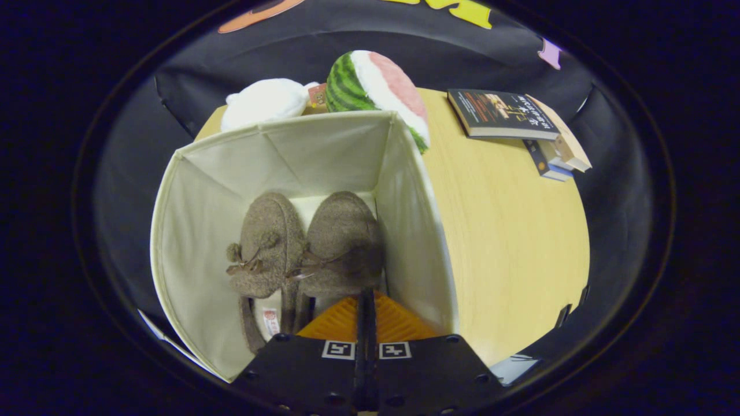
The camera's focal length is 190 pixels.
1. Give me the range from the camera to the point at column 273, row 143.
It's 13 centimetres away.
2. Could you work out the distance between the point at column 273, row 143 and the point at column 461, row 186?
Roughly 28 centimetres.
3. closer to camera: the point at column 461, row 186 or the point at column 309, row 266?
It's the point at column 309, row 266.
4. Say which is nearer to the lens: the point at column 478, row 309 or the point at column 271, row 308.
Should be the point at column 271, row 308.
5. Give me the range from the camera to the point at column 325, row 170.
Its depth is about 19 centimetres.
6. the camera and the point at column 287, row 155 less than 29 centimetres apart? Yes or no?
yes
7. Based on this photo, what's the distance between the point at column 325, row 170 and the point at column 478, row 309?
Looks like 31 centimetres.
